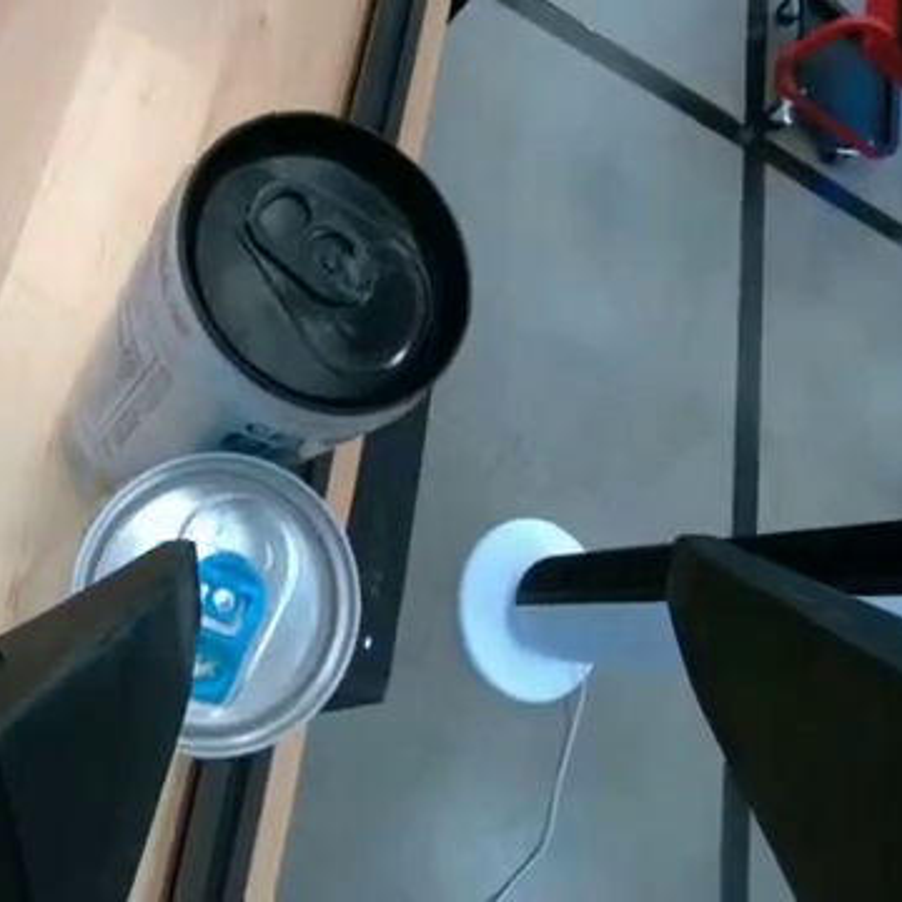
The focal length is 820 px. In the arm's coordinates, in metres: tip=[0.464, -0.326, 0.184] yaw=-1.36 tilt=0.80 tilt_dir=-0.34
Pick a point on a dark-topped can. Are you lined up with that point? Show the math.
Dark-topped can: pixel (281, 339)
Where the gripper would land, going straight down: (296, 612)
Gap right in the picture ≈ -0.014 m
Gap up in the picture ≈ 0.041 m
Picture right, in the arm's axes = (cos(yaw), sin(yaw)) = (cos(-1.36), sin(-1.36)) = (0.209, -0.978)
Picture up, in the arm's axes = (-sin(yaw), cos(yaw)) = (0.978, 0.209)
Move = gap right · picture right + gap up · picture up = -0.014 · (0.209, -0.978) + 0.041 · (0.978, 0.209) = (0.037, 0.022) m
Goal = tip + move = (0.464, -0.326) + (0.037, 0.022) = (0.501, -0.304) m
Distance to move = √(0.037² + 0.022²) = 0.043 m
Lined up (within 0.02 m)? 0.043 ≥ 0.02, so no
